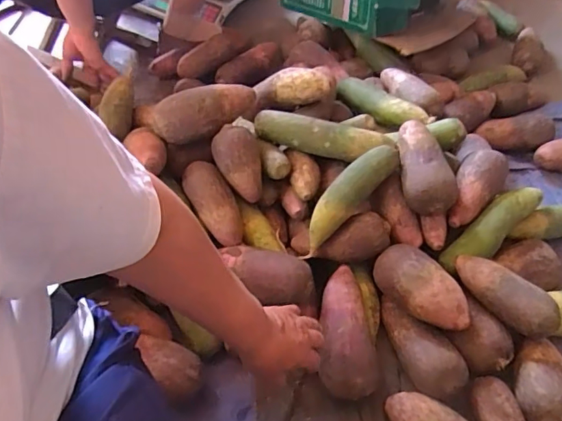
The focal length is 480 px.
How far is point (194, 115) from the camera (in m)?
0.751
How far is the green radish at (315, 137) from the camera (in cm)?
80.2
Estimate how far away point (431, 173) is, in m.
0.736
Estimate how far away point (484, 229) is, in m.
0.741
